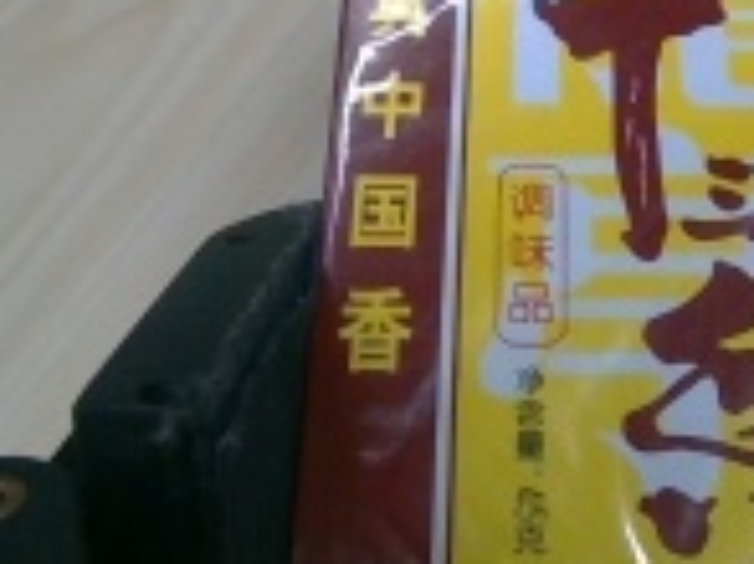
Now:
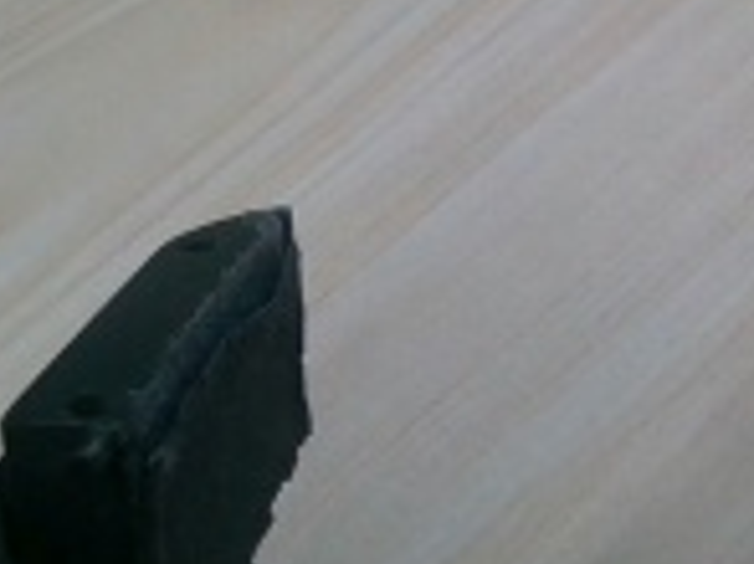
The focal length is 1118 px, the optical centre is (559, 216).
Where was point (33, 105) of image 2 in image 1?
out of view
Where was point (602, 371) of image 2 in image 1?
hidden
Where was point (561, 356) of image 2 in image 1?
hidden
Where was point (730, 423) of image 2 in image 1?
hidden
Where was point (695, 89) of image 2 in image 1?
hidden
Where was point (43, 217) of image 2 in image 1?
out of view
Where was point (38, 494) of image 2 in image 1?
on the gripper
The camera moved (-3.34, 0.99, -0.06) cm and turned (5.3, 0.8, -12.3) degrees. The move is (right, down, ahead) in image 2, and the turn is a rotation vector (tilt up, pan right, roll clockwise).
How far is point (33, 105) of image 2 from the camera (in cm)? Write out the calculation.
In image 1: out of view, so can't triangulate
Depth by eye: about 19.4 cm
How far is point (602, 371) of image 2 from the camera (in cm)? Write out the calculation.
In image 1: hidden, so can't triangulate
Depth by eye: about 16.5 cm
